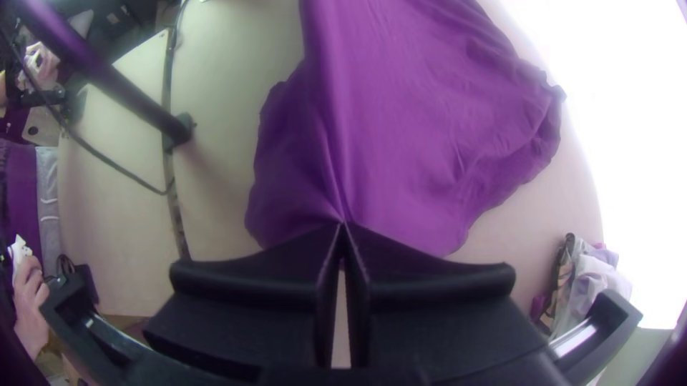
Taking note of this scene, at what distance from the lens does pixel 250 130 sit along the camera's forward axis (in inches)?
11.93

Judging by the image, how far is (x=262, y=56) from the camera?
33.1 centimetres

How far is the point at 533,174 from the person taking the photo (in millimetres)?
291

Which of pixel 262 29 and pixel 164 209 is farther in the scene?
pixel 262 29

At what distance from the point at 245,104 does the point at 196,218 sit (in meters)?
0.17

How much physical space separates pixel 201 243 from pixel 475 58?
47.8 centimetres

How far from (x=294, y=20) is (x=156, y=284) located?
46.4 centimetres

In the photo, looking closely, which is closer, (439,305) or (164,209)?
(439,305)

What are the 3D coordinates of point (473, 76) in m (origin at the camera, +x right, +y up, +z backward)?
(0.194, 0.133, -0.318)

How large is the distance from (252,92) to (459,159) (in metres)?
0.29

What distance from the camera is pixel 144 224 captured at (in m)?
0.26

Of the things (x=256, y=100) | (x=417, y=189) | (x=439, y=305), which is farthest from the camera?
(x=256, y=100)

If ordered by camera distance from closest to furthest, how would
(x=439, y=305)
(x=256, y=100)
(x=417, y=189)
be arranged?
(x=439, y=305)
(x=417, y=189)
(x=256, y=100)

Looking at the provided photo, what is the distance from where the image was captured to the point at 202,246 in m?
0.26

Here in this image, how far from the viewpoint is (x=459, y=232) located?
266 millimetres

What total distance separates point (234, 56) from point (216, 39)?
0.208 feet

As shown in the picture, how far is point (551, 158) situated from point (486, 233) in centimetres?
17.7

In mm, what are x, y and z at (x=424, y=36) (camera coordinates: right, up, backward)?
(122, 195, -325)

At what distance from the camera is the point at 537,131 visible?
0.30m

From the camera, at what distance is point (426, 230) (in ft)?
0.83

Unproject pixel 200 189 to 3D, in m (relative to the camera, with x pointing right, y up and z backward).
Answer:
(-0.187, -0.033, -0.281)

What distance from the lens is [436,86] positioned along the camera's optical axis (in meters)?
0.30
